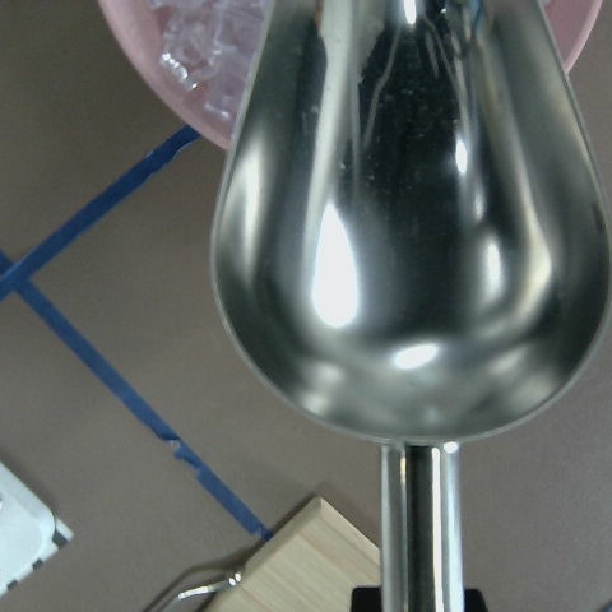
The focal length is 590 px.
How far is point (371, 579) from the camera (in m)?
0.348
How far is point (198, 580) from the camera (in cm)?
35.4
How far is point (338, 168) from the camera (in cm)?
11.4
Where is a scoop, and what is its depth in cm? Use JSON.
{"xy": [412, 262], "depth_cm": 11.3}
